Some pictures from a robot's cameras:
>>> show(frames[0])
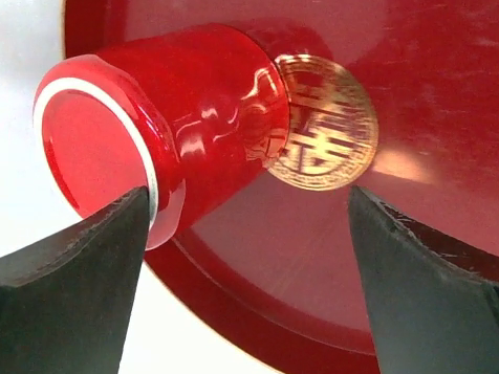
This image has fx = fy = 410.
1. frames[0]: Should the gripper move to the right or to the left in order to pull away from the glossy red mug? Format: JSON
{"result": "right"}
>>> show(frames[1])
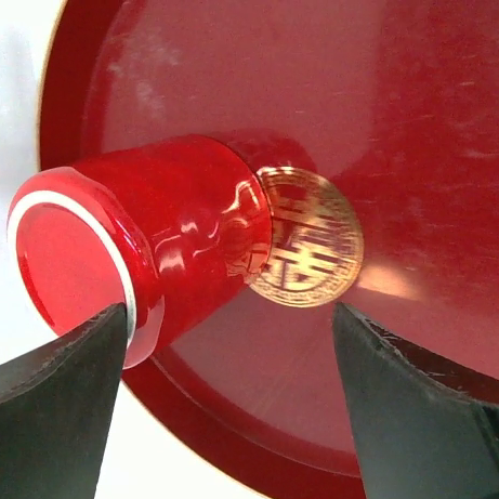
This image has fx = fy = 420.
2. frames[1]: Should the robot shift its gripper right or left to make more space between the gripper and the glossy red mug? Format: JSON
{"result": "right"}
